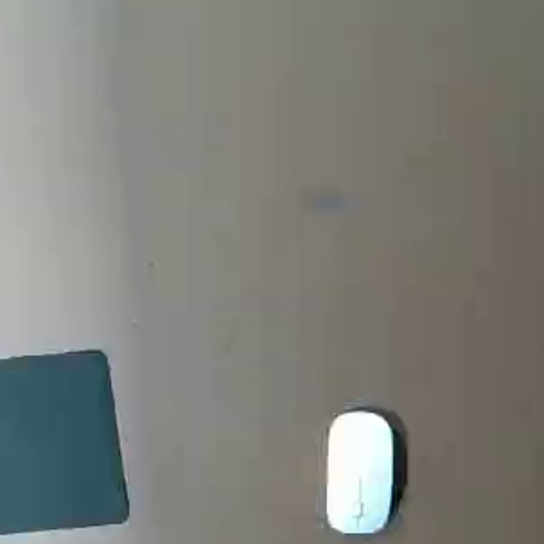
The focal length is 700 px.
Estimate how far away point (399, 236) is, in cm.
61.0
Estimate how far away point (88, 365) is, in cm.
62.9
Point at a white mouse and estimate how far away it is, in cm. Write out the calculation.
Position in the image: (359, 471)
Edge pixels: (359, 534), (363, 412)
Apparent size = sqrt((363 - 359)^2 + (534 - 412)^2) = 122 px
True size: about 10.9 cm
Depth = focal length * true size / apparent size = 700 * 10.9 / 122 = 62.5 cm
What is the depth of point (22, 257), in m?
0.62
